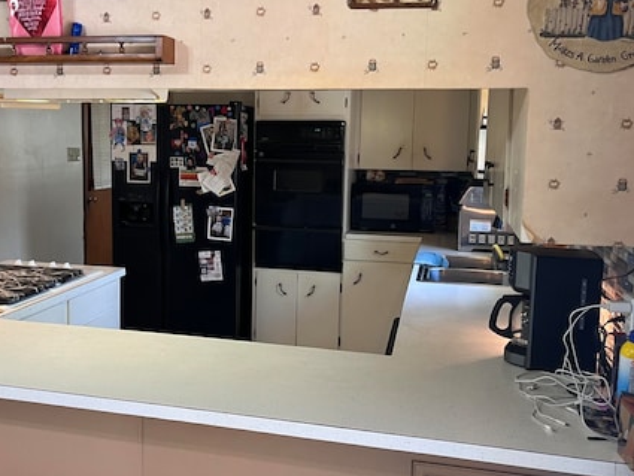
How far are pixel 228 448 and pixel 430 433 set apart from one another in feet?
1.80

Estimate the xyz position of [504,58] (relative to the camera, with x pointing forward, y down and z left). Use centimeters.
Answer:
(166, -42, -44)

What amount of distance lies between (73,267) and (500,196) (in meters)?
2.10

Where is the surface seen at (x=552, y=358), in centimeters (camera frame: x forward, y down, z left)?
(208, 35, -67)

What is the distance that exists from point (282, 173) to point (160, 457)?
2.85 metres

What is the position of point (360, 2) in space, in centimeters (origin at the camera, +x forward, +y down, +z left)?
(169, -58, -10)

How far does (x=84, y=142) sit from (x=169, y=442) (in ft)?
14.7

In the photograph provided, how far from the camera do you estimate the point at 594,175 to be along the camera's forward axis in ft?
5.49

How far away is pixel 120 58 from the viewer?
1.77 metres

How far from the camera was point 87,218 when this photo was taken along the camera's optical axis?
605cm

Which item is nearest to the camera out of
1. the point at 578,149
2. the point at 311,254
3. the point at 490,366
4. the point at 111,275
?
the point at 578,149

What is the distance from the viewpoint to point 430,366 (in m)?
2.10

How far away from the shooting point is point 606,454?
159 cm

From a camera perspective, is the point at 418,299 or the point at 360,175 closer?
the point at 418,299

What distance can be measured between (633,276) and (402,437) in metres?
0.89

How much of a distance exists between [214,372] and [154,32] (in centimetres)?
95

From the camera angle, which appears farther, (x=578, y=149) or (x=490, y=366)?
(x=490, y=366)

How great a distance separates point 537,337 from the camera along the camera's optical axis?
2.07 m

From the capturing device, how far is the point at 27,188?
4.97 meters

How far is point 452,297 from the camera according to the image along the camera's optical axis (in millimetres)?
3113

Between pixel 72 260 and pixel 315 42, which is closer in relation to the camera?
pixel 315 42

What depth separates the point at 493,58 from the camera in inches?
65.6

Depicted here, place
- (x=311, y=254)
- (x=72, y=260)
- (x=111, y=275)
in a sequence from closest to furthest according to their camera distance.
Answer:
(x=111, y=275), (x=311, y=254), (x=72, y=260)
